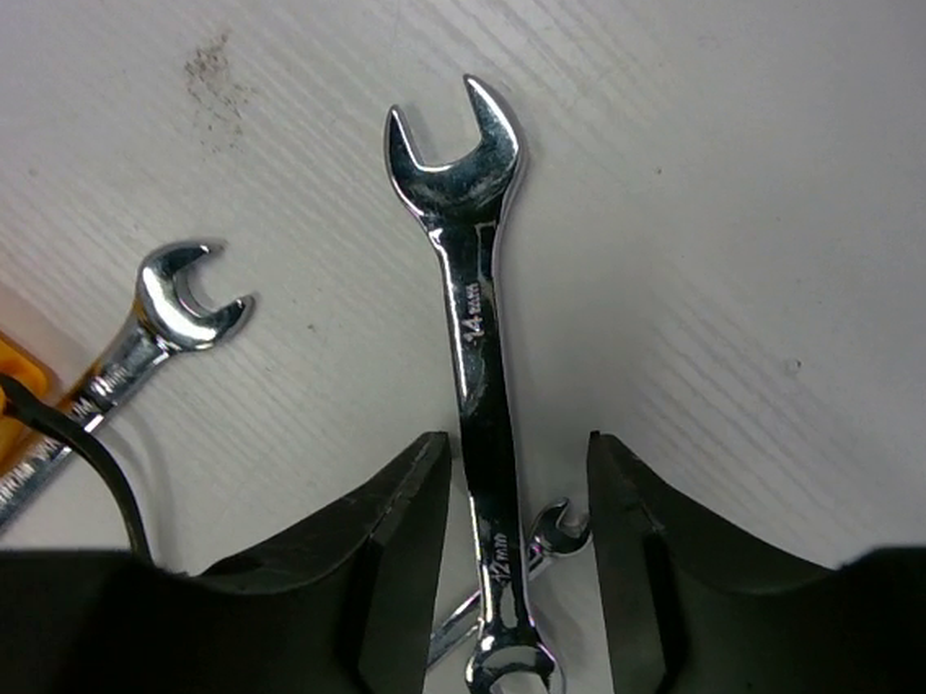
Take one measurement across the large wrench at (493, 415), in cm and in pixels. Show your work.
Actual size ≈ 12.3 cm
Opposite edges: (455, 161), (533, 671)
Apparent size = √((533 - 455)² + (671 - 161)²) = 516 px
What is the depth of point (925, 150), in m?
0.133
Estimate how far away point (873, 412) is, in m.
0.146
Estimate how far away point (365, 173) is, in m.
0.139
